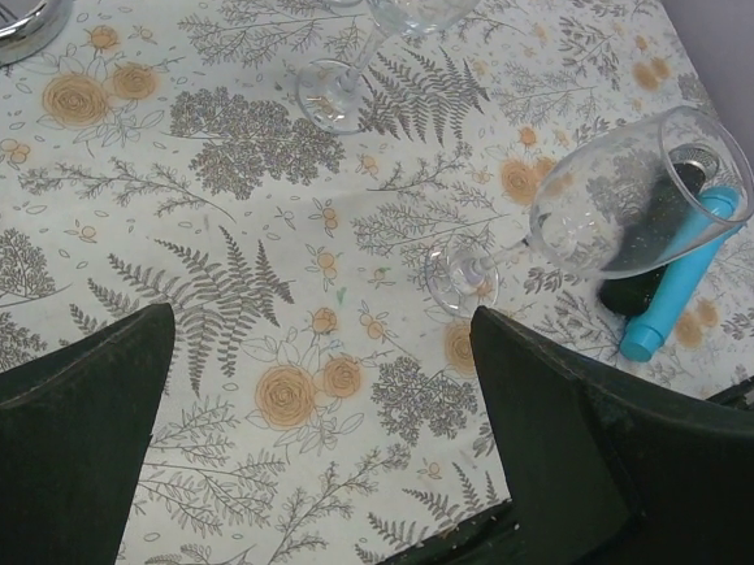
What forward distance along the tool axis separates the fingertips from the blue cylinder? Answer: 148 millimeters
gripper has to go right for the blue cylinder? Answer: Yep
